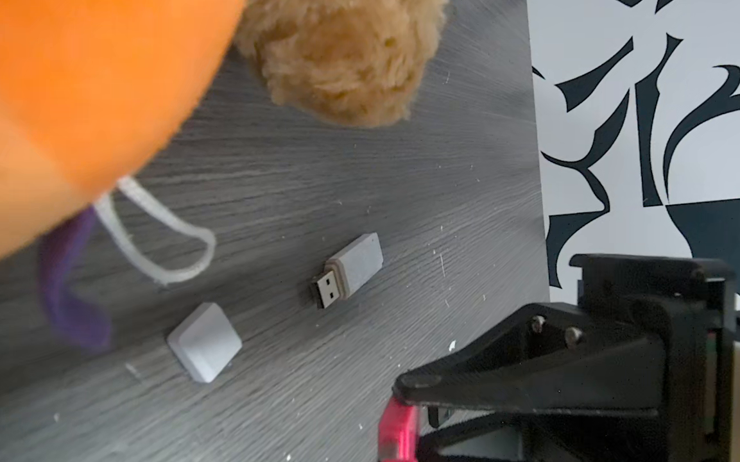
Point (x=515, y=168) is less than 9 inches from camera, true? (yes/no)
No.
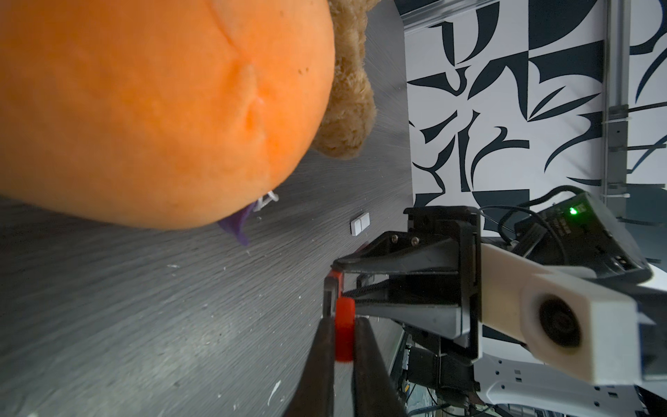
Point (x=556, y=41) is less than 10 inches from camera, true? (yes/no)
No.
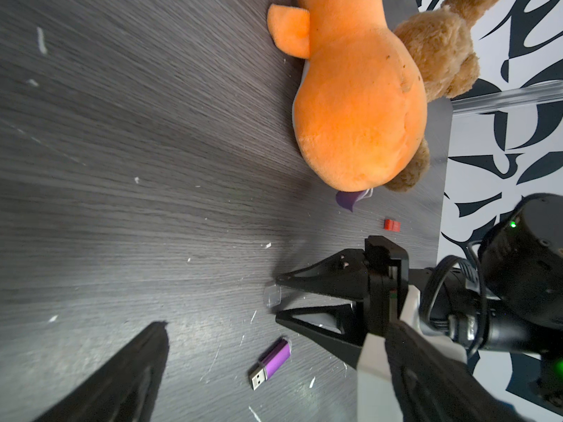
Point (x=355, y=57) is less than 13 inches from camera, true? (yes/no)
Yes.
